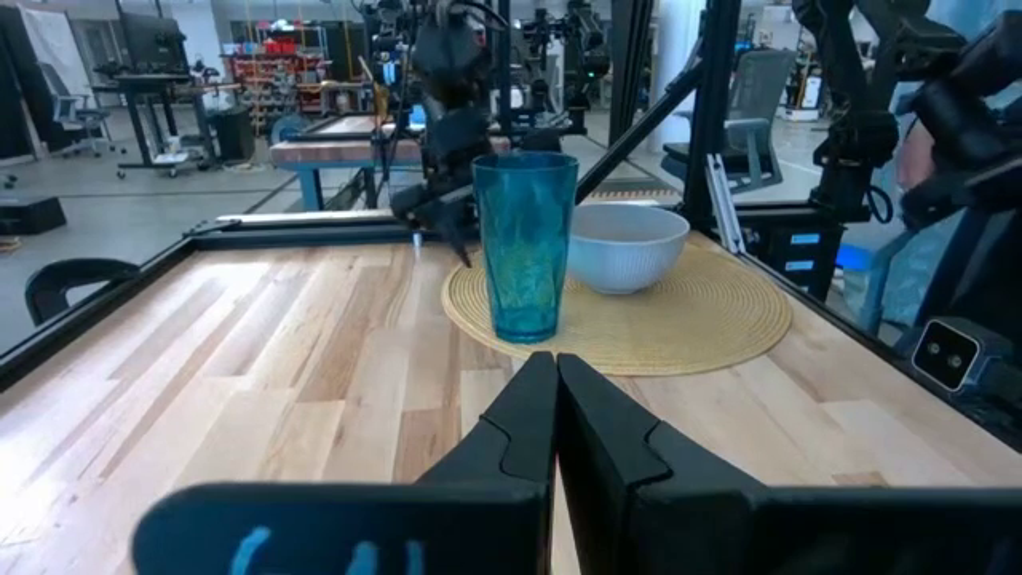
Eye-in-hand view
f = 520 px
is the cup located at (x=527, y=181) over 10 cm wide
Answer yes or no.
=> No
In the real world, how long is the cup located at (x=527, y=181) (cm)? No need to be exact.
=> 17 cm
How far is the round woven placemat located at (x=697, y=325) to the cup located at (x=527, y=181) (cm)? No need to be exact.
=> 23 cm
